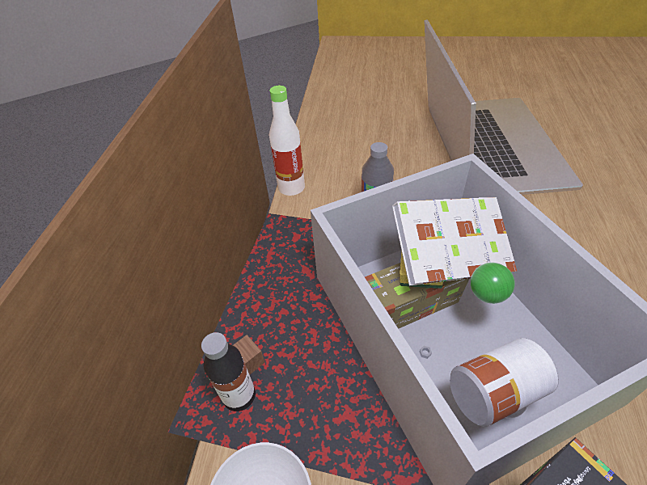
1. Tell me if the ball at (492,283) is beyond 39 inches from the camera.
No.
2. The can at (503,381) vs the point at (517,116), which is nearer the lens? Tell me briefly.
The nearer one is the can at (503,381).
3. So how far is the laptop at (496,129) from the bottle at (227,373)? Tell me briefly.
~33.4 inches
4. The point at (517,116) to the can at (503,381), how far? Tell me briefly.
My estimate is 31.1 inches.
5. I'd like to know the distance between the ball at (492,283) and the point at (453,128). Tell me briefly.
17.5 inches or so.
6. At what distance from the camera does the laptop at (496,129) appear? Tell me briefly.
The camera is 40.8 inches from the laptop at (496,129).
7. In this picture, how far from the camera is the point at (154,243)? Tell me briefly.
41.2 inches or so.
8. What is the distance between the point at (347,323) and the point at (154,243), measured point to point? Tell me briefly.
~23.1 inches
